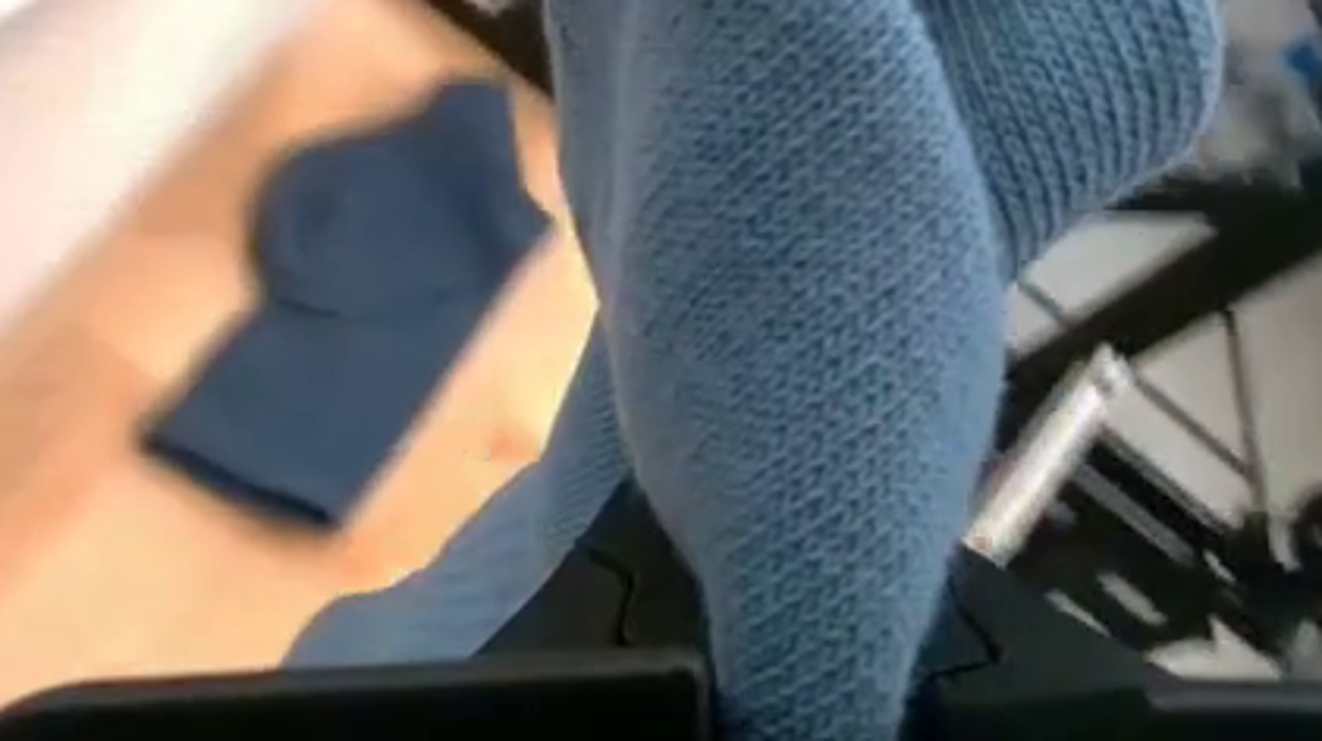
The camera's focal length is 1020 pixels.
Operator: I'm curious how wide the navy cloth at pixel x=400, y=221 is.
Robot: 0.103 metres
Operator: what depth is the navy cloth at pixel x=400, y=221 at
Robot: 0.467 metres
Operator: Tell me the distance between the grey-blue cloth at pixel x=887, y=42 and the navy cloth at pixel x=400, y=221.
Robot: 0.420 metres
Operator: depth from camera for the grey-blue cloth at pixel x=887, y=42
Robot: 0.069 metres
